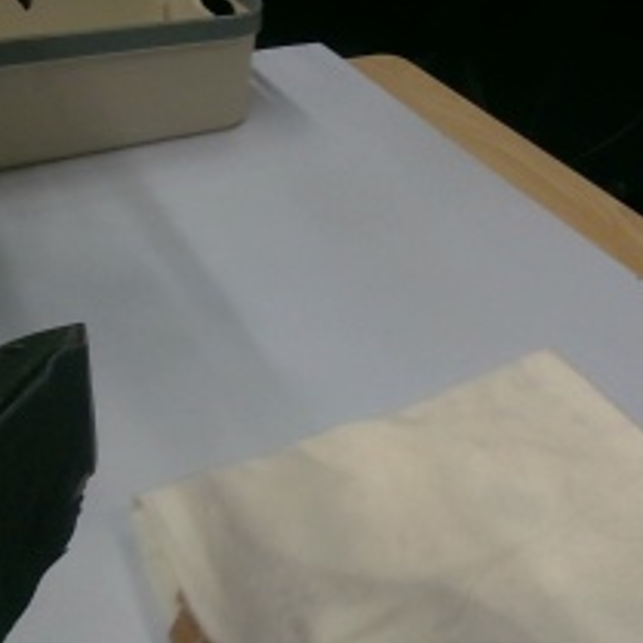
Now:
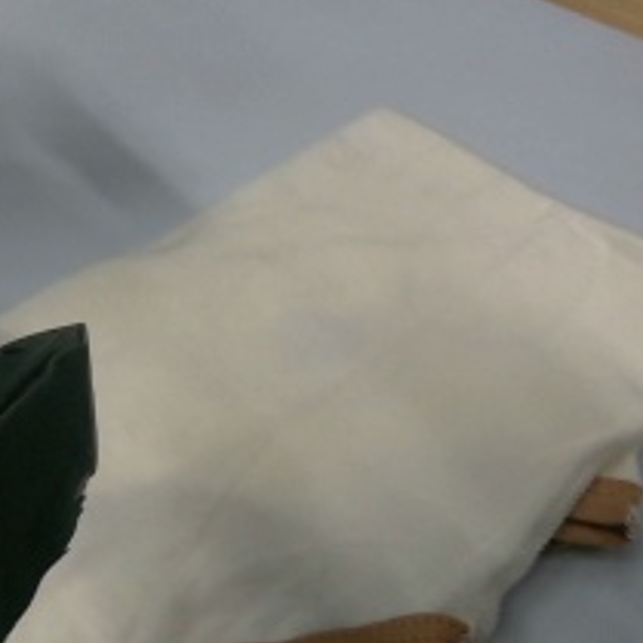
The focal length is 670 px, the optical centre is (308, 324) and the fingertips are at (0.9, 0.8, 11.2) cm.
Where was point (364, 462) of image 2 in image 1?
[548, 594]
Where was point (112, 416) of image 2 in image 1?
[387, 530]
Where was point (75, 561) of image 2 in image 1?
[384, 618]
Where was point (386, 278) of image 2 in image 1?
[555, 476]
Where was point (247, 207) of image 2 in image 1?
[461, 403]
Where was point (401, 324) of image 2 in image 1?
[566, 509]
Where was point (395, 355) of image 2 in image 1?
[563, 529]
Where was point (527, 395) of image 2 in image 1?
out of view
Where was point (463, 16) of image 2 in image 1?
[594, 286]
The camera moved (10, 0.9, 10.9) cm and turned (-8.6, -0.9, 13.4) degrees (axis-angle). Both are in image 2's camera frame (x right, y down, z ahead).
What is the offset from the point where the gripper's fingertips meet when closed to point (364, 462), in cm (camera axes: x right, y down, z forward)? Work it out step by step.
In image 1: (548, 594)
Lens distortion: small
With the camera's turn undone = (548, 594) rotated by (8.6, 0.9, -13.4) degrees = (593, 424)
Disparity in x = 593 - 364 = 229 px
Pixels from centre = 593 - 308 = 285 px
Depth = (focal length · move right - pixels from centre · move ahead) / disparity = (670 · 10 - 285 · 10.9) / 229 = (6700 - 3106.5) / 229 = 3593.5 / 229 = 15.7 cm
Right of the camera = (x - centre x) · depth / focal length = (364 - 308) · 15.7 / 670 = 1.3 cm
Down from the camera = (y - centre y) · depth / focal length = (462 - 324) · 15.7 / 670 = 3.2 cm
From the fingertips = (right, down, depth) - fingertips = (1.3, 3.2, 15.7) - (0.9, 0.8, 11.2) = (0.4, 2.4, 4.5) cm
Between the fingers? no
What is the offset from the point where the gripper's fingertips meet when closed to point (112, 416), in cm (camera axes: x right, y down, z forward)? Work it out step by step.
In image 1: (387, 530)
Lens distortion: small
With the camera's turn undone = (387, 530) rotated by (8.6, 0.9, -13.4) degrees = (428, 401)
Disparity in x = 428 - 112 = 316 px
Pixels from centre = 428 - 308 = 120 px
Depth = (focal length · move right - pixels from centre · move ahead) / disparity = (670 · 10 - 120 · 10.9) / 316 = (6700 - 1308) / 316 = 5392 / 316 = 17.1 cm
Right of the camera = (x - centre x) · depth / focal length = (112 - 308) · 17.1 / 670 = -5.0 cm
Down from the camera = (y - centre y) · depth / focal length = (416 - 324) · 17.1 / 670 = 2.3 cm
From the fingertips = (right, down, depth) - fingertips = (-5.0, 2.3, 17.1) - (0.9, 0.8, 11.2) = (-5.9, 1.5, 5.9) cm
Between the fingers? no
